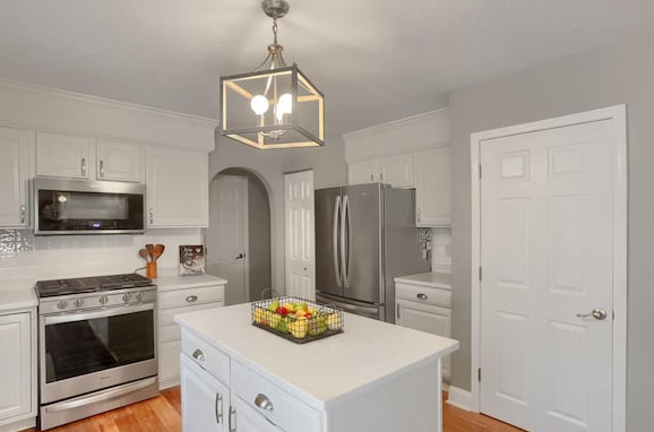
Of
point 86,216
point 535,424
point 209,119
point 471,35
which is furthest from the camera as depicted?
point 209,119

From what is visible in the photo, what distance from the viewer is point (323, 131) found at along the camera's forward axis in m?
1.67

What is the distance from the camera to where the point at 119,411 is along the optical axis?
9.30 feet

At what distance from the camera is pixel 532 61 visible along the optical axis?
7.66 feet

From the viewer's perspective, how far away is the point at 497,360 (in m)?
2.63

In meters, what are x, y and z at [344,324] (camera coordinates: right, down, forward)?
(0.09, 0.54, 1.90)

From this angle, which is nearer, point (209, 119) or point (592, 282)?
point (592, 282)

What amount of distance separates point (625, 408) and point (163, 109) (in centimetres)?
387

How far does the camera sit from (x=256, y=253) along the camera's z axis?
17.7ft

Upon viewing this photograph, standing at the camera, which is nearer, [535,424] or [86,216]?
[535,424]

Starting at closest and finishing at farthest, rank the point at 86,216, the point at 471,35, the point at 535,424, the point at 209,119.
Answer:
the point at 471,35, the point at 535,424, the point at 86,216, the point at 209,119

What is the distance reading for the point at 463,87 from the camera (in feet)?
9.12

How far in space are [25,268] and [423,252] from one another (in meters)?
3.40

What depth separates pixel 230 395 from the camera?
1593mm

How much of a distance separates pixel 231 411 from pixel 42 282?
230 cm

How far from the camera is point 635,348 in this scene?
2.06m

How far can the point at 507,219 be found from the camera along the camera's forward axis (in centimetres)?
257

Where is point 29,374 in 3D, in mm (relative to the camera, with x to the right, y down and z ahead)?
(-1973, 1055, 2535)

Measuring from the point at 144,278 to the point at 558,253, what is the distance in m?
3.05

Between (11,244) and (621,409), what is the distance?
14.0ft

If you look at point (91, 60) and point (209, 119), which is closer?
point (91, 60)

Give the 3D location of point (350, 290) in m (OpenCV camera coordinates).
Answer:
(0.21, 0.68, 3.50)

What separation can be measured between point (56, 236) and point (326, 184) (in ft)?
8.72
